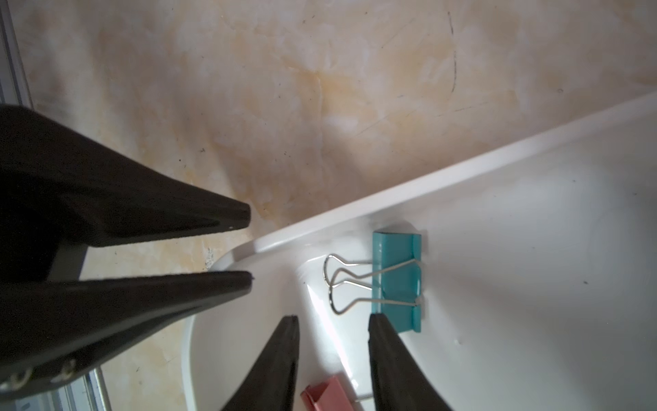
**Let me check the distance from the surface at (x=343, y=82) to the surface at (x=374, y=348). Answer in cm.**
14.8

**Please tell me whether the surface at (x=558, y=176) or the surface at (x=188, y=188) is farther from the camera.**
surface at (x=558, y=176)

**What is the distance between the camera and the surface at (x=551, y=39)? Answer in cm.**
12.6

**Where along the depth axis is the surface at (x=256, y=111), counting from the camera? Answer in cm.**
17.8

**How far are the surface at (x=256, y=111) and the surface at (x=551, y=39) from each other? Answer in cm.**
18.7

